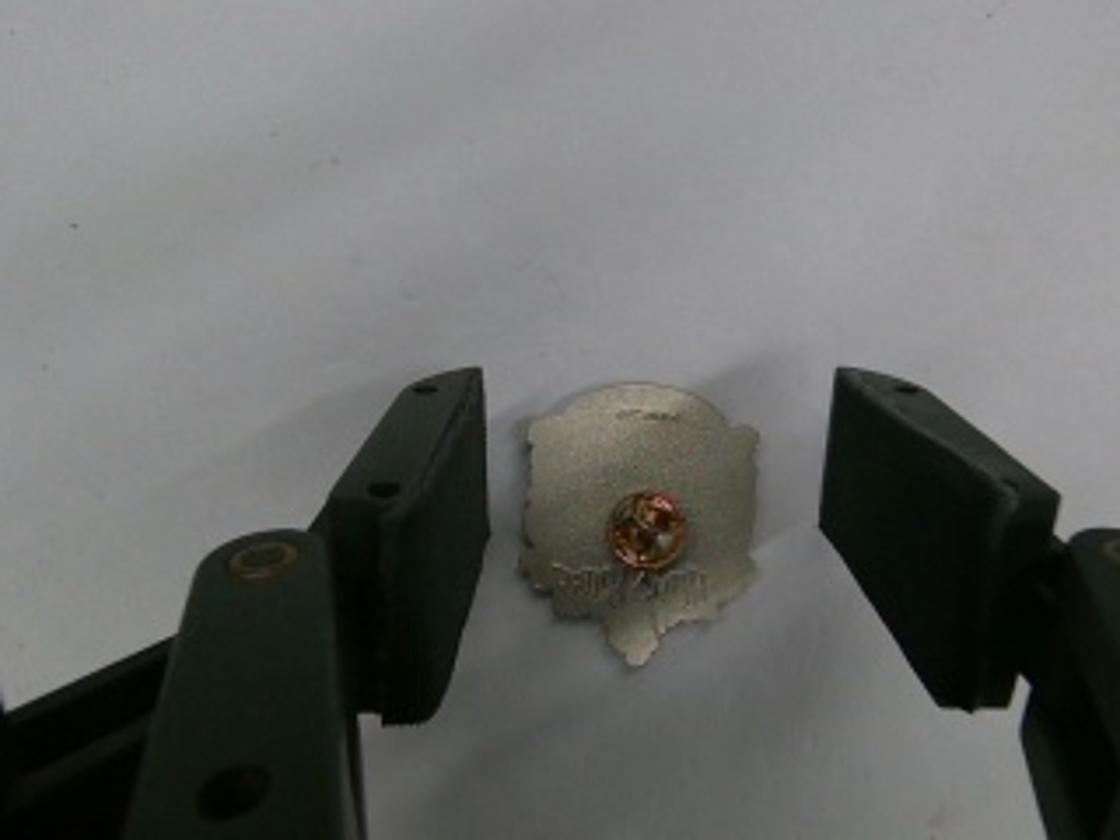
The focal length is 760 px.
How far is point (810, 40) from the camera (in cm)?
12.3
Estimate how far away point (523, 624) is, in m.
0.115
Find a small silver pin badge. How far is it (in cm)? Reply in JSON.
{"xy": [642, 519], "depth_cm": 11.2}
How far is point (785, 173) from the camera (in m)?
0.122
